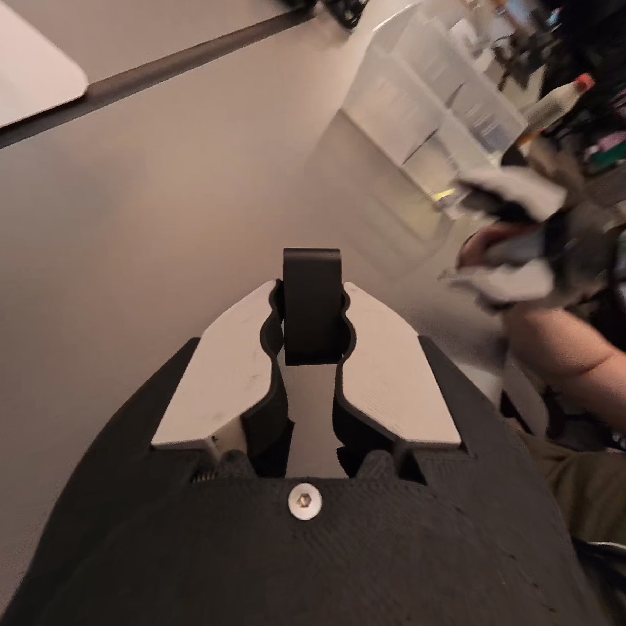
Query: Can you tell how far point column 611, row 78 is from the camera (centimeters)? Return JSON.
Result: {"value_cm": 135.6}
Query: Can you estimate how far point column 612, row 328 is from point column 225, row 498 (centimeters)? Return JSON.
Result: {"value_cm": 100.7}
Query: Is point column 517, row 57 set back farther from the camera than point column 248, row 6? Return JSON.
Result: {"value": true}
Query: Let me know the depth of point column 612, row 328. Give it in centimeters. Return JSON.
Result: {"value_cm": 70.4}
Query: How far is point column 611, row 78 from point column 532, row 149 (centimeters)? Return JSON.
Result: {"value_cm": 152.5}
Query: Find the real distance, not the image one, between point column 118, row 146 and point column 517, row 57. Give it in centimeters. Return JSON.
Result: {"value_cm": 155.5}
Query: Depth reading at point column 225, row 498 (centimeters)? Return JSON.
Result: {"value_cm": 5.1}
